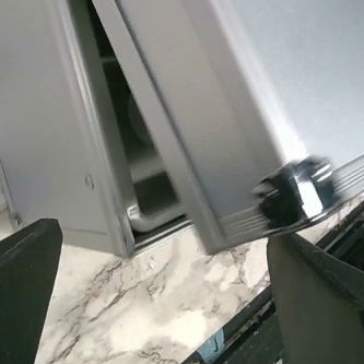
1. Tell me whether the jaws would still fall short of the lid near column 350, row 56 once pushed 2 centimetres along their axis. (Y/N)
Y
2. lateral offset of the lid near column 350, row 56 from the gripper fingers, in centimeters? Leave out the unit. Use signs: + is right.
6.3
